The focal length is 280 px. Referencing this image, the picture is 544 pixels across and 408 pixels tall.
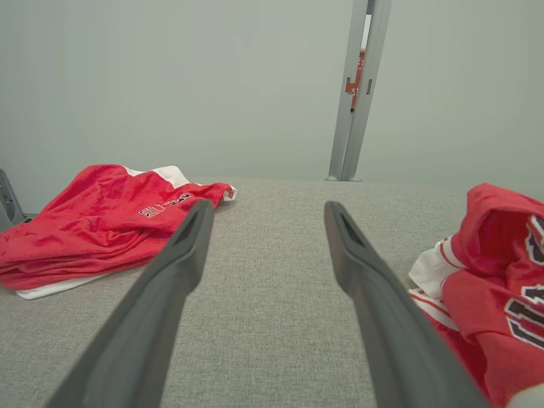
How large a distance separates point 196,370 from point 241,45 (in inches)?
24.96

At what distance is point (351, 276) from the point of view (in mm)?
83

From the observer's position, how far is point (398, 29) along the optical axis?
0.600m

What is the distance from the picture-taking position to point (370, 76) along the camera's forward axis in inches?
25.59

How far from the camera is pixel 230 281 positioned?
0.855 feet

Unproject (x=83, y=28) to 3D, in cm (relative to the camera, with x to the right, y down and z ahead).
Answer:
(-42.7, -40.0, 57.9)

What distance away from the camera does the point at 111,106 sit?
0.669 meters

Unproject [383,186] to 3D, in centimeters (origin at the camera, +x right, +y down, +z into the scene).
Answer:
(18.1, -2.9, 46.0)

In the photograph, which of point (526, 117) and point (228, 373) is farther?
point (526, 117)

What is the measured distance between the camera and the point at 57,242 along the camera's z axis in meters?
0.243

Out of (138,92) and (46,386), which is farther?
(138,92)

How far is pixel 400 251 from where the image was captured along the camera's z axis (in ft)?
1.006

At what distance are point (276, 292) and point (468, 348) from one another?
0.146 m

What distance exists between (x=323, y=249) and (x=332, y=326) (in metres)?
0.092

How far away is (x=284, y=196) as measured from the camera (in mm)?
408

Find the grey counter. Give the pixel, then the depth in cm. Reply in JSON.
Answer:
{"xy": [266, 328], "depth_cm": 22.4}

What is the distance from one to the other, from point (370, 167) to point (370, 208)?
0.418m

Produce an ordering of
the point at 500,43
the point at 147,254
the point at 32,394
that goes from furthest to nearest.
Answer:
the point at 500,43
the point at 147,254
the point at 32,394
